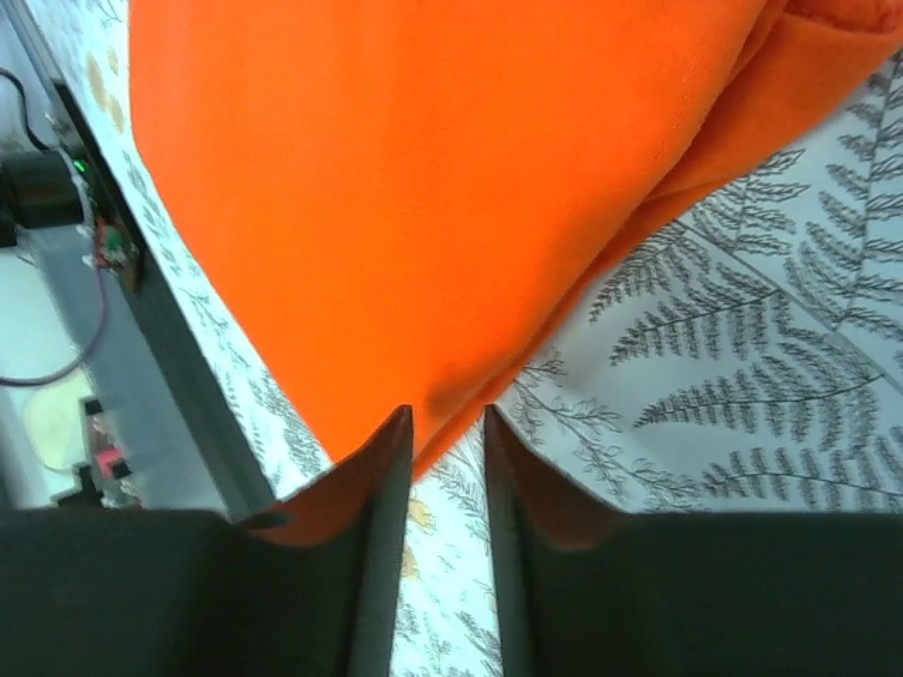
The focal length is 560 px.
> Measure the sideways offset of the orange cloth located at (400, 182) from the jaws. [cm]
Left: 1.4 centimeters.
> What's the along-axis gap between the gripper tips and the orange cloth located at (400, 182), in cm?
5.7 centimeters.
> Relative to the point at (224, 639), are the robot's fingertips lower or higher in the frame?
Higher.
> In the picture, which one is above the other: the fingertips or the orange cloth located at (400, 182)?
The orange cloth located at (400, 182).
